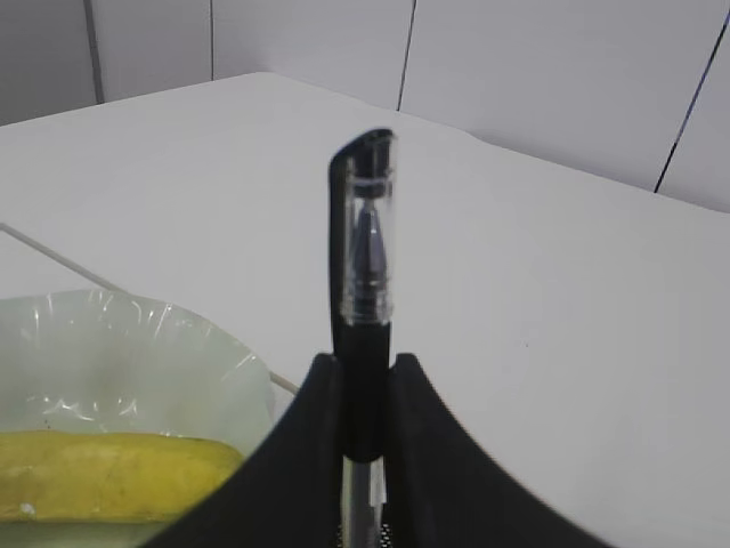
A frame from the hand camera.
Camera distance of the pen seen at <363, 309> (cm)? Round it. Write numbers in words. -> Eleven centimetres
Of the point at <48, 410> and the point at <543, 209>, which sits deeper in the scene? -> The point at <543, 209>
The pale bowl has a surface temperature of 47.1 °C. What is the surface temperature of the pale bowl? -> 47.1 °C
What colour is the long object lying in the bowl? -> Yellow
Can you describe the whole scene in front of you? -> Your dark gripper fingers are around an upright black pen with a clear cap, above a plain white surface. To the left is a pale, glossy bowl holding a long yellow item, and a thin rod lies on the surface behind it. Light-coloured panels with dark seams are in the background.
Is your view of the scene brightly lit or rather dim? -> Rather dim and greyish
